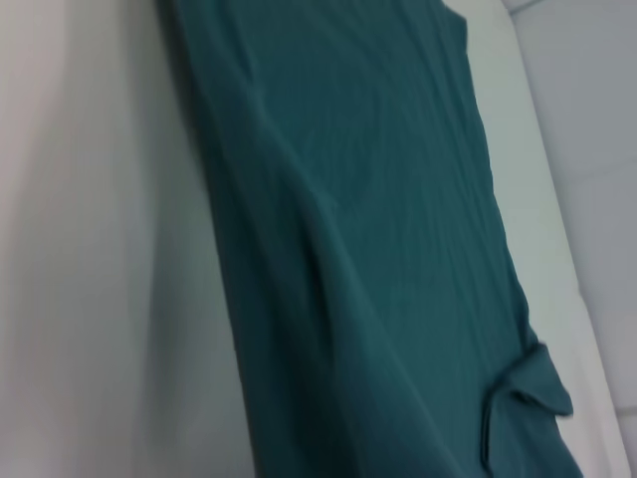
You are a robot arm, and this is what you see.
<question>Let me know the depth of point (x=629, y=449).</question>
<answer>Maybe 32.1 inches.</answer>
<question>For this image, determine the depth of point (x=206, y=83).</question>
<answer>Looks like 10.8 inches.</answer>
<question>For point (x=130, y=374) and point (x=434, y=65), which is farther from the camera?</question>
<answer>Point (x=434, y=65) is further away.</answer>
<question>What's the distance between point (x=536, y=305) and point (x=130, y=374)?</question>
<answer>Estimated: 22.0 inches.</answer>
